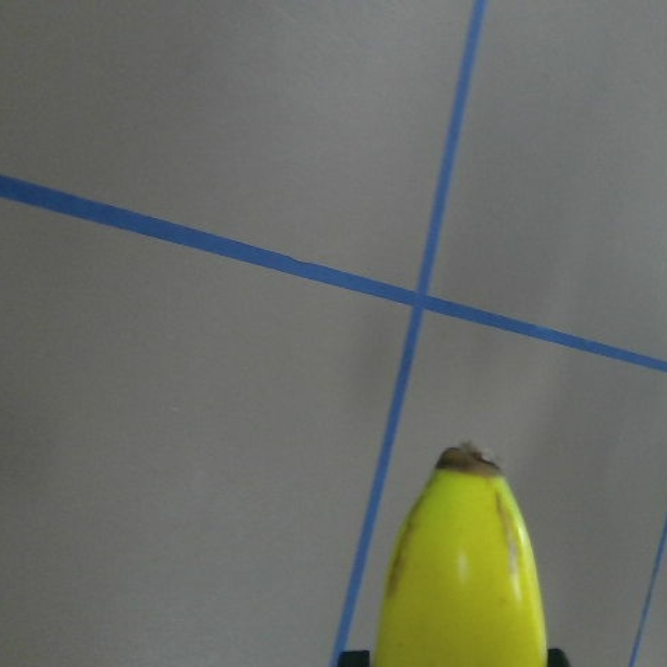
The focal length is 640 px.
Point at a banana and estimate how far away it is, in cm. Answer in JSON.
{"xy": [463, 596], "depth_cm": 14.1}
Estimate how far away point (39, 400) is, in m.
0.321
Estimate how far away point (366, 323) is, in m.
0.425
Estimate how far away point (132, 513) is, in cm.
35.7
